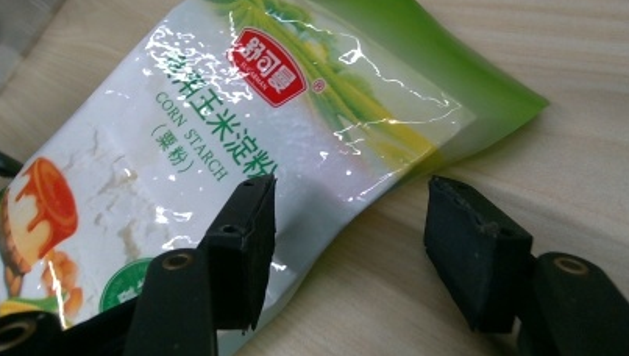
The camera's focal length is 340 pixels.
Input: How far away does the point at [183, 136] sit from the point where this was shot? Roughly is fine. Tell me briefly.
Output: Close to 11 cm.
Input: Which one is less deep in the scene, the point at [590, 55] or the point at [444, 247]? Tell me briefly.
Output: The point at [444, 247], it seems.
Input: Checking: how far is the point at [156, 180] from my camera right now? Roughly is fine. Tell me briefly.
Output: Estimated at 11 cm.
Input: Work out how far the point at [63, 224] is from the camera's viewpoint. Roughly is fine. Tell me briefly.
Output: 10 cm or so.
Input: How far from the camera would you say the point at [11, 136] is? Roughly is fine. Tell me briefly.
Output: Maybe 28 cm.
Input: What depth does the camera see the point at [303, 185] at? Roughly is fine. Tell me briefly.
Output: 10 cm from the camera.
